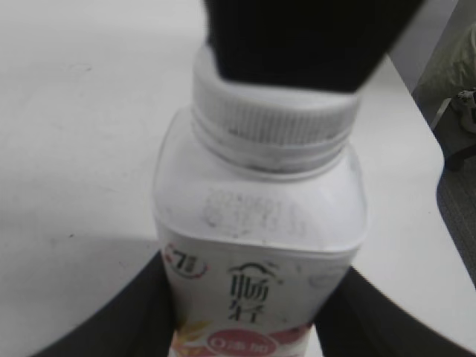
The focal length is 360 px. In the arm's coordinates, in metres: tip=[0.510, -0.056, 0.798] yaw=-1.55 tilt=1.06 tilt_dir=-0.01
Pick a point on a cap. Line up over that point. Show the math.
Cap: pixel (275, 111)
Spot straight below the gripper: (246, 274)
Error right in the image ≈ 0.001 m
Error up in the image ≈ 0.004 m
Image right, in the arm's axes = (cos(yaw), sin(yaw)) = (cos(-1.55), sin(-1.55)) = (0.021, -1.000)
Image up, in the arm's axes = (-sin(yaw), cos(yaw)) = (1.000, 0.021)
Move = error right * image right + error up * image up = 0.001 * (0.021, -1.000) + 0.004 * (1.000, 0.021) = (0.004, -0.001) m
New position = tip + move = (0.510, -0.056) + (0.004, -0.001) = (0.514, -0.057) m
Length of the move = sqrt(0.004^2 + (-0.001)^2) = 0.004 m
Lined up before moving (within 0.02 m)? 0.004 < 0.02, so yes
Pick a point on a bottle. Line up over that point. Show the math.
Bottle: pixel (260, 224)
Spot straight below the gripper: (246, 274)
Error right in the image ≈ 0.000 m
Error up in the image ≈ -0.008 m (measured parallel to the ground, though from here the point appears above the landing spot)
Image right, in the arm's axes = (cos(yaw), sin(yaw)) = (cos(-1.55), sin(-1.55)) = (0.021, -1.000)
Image up, in the arm's axes = (-sin(yaw), cos(yaw)) = (1.000, 0.021)
Move = error right * image right + error up * image up = 0.000 * (0.021, -1.000) + (-0.008) * (1.000, 0.021) = (-0.008, 0.000) m
New position = tip + move = (0.510, -0.056) + (-0.008, 0.000) = (0.502, -0.056) m
Length of the move = sqrt((-0.008)^2 + 0.000^2) = 0.008 m
Lined up before moving (within 0.02 m)? 0.008 < 0.02, so yes
